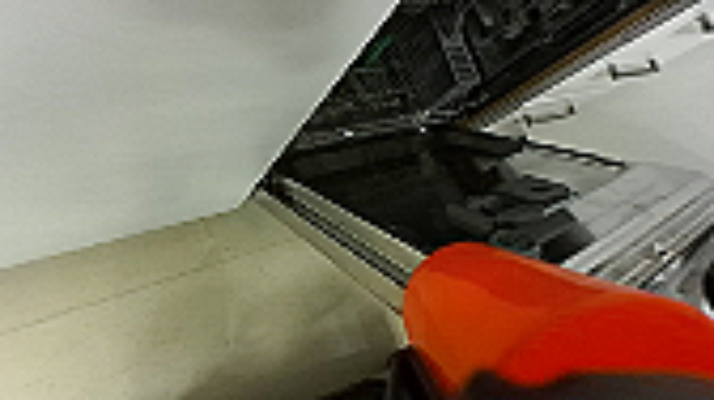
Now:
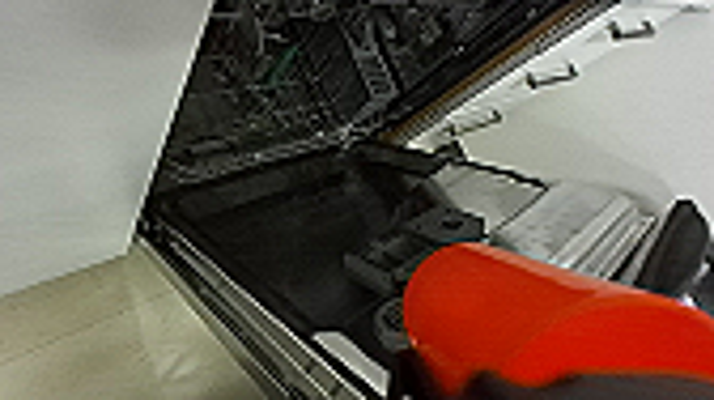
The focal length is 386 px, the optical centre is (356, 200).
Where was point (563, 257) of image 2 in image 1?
[651, 215]
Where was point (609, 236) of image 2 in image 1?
[693, 205]
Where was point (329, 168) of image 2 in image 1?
[412, 146]
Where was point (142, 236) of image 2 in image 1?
[263, 189]
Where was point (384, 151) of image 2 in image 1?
[461, 134]
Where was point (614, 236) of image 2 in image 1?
[698, 206]
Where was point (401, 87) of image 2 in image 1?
[483, 75]
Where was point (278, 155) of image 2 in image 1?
[368, 132]
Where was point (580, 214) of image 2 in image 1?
[663, 186]
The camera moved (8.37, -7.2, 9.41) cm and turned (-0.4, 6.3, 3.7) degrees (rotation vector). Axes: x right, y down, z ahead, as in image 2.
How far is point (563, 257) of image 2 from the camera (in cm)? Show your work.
Match in image 1: (651, 215)
Lens distortion: small
With the camera's turn undone = (651, 215) rotated by (0.4, -6.3, -3.7) degrees = (589, 195)
Disparity in y = 195 - 257 = -62 px
Pixels from centre = 195 - 200 = -5 px
Depth = (focal length * move down - pixels from centre * move ahead) / disparity = (386 * (-7.2) - (-5) * 9.41) / (-62) = (-2779.2 - (-47.05)) / (-62) = -2732.15 / (-62) = 44.1 cm
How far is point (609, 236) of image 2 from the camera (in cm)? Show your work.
Match in image 1: (693, 205)
Lens distortion: small
With the camera's turn undone = (693, 205) rotated by (0.4, -6.3, -3.7) degrees = (624, 183)
Disparity in y = 183 - 236 = -53 px
Pixels from centre = 183 - 200 = -17 px
Depth = (focal length * move down - pixels from centre * move ahead) / disparity = (386 * (-7.2) - (-17) * 9.41) / (-53) = (-2779.2 - (-159.97)) / (-53) = -2619.23 / (-53) = 49.4 cm
